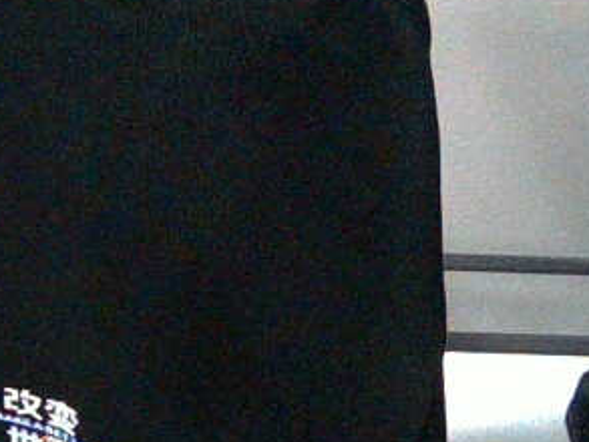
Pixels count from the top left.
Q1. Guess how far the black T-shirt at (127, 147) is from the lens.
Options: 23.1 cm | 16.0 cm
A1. 23.1 cm

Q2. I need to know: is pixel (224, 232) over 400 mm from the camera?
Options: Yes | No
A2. No

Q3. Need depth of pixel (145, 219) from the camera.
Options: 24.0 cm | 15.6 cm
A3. 24.0 cm

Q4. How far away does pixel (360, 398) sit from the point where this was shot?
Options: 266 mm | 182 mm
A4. 266 mm

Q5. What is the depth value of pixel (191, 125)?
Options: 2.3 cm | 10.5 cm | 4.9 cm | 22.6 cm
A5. 22.6 cm

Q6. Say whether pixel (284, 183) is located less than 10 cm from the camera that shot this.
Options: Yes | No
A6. No

